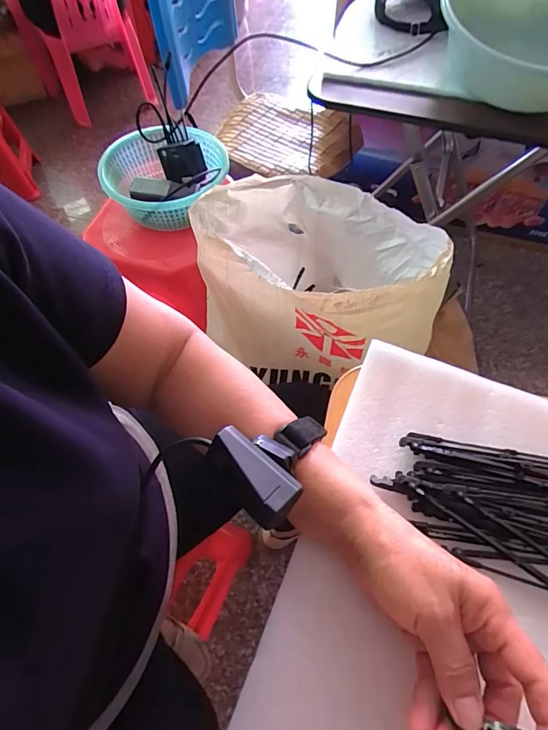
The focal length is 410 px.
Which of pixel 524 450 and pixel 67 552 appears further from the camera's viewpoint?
pixel 524 450

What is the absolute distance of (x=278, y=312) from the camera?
0.65m

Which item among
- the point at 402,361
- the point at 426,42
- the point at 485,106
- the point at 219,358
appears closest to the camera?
the point at 219,358

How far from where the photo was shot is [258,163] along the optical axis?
41.53 inches

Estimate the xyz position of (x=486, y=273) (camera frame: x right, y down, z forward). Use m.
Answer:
(0.714, -0.308, 1.382)

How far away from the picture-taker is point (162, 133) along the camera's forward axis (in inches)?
33.59

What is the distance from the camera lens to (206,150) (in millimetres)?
853

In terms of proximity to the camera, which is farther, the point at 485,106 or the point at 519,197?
the point at 519,197

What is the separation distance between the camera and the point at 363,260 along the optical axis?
72.2 centimetres

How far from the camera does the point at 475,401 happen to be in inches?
14.71

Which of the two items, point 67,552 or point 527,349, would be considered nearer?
point 67,552

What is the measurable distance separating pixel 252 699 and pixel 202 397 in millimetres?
209

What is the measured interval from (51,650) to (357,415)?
0.876 ft

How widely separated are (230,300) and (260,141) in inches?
25.83

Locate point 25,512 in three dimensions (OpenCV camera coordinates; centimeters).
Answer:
(-12.3, 7.3, 20.3)

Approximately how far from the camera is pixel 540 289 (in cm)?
137.5

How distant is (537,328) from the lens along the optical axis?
1272 mm

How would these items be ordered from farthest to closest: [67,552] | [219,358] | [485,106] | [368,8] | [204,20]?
[204,20] > [368,8] > [485,106] > [219,358] > [67,552]

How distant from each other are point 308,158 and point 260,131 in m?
0.18

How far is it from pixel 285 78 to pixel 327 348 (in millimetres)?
2054

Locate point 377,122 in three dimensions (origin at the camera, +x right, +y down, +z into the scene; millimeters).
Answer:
(297, -695, 1181)

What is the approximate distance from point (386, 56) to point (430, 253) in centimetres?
40.1

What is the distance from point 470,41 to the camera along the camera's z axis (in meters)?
0.62
